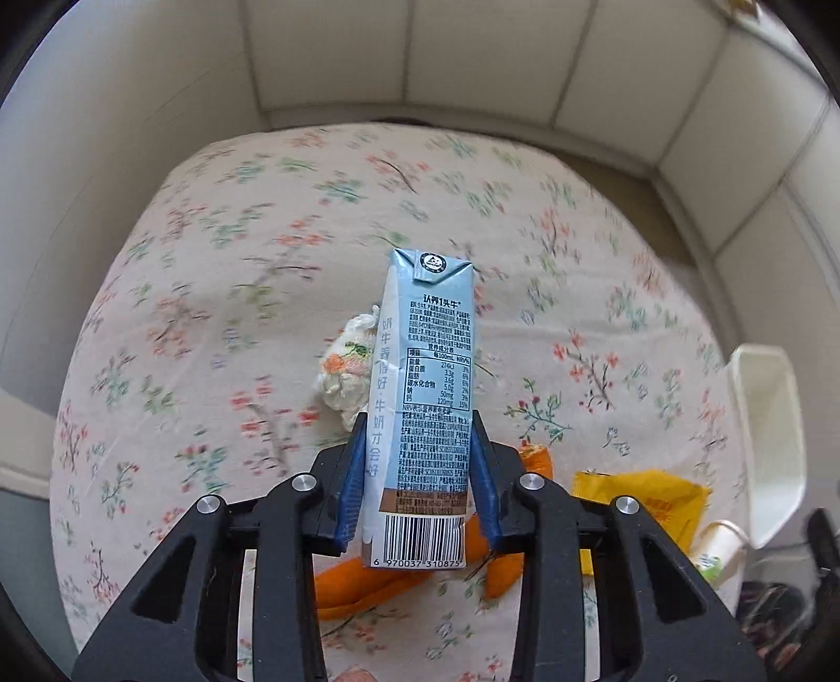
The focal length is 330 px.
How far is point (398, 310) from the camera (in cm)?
10.9
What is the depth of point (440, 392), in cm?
10.4
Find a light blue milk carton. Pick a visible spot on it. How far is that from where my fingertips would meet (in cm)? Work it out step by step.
Where the fingertips would meet: at (419, 428), depth ≈ 13.1 cm
Light blue milk carton: at (421, 396), depth ≈ 10.2 cm
Forward = object depth - fingertip depth = 10.2 - 13.1 = -2.9 cm
Right of the fingertips ≈ 0.1 cm
Down from the fingertips ≈ -1.8 cm
Straight-line distance = √(forward² + right² + down²) = √((-2.9)² + 0.1² + (-1.8)²) = 3.4 cm
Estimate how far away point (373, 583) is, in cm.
11.4
